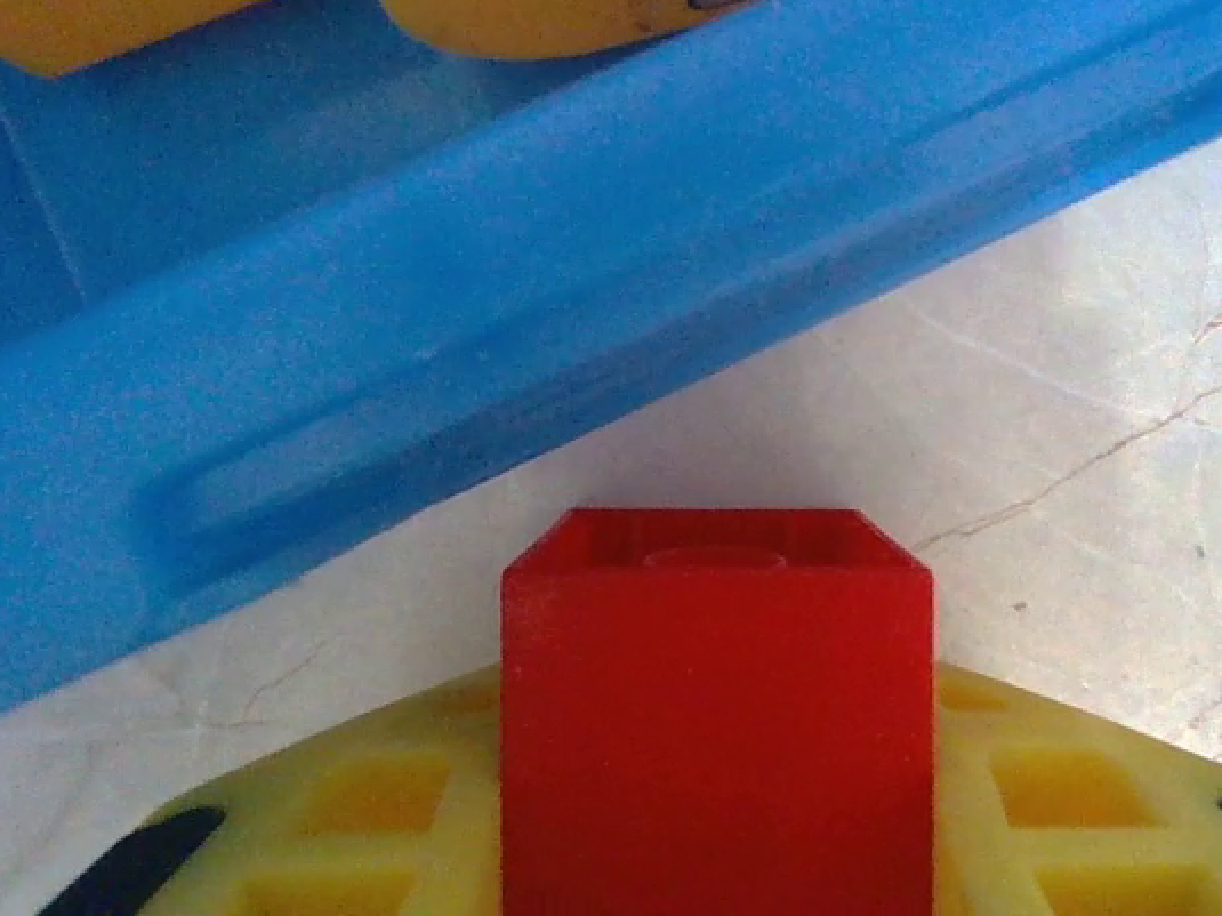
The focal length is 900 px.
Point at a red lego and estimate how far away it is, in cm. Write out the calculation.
Location: (716, 677)
Opposite edges: (503, 712), (933, 712)
Size in the image = 933 − 503 = 430 px
True size ≈ 2.9 cm
Distance = focal length × true size ÷ size in the image = 900 × 2.9 ÷ 430 = 6.1 cm
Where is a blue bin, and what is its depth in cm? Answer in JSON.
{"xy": [320, 266], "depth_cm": 4.0}
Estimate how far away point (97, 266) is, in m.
0.088
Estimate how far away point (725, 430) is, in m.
0.096
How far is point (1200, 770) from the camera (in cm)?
6.8
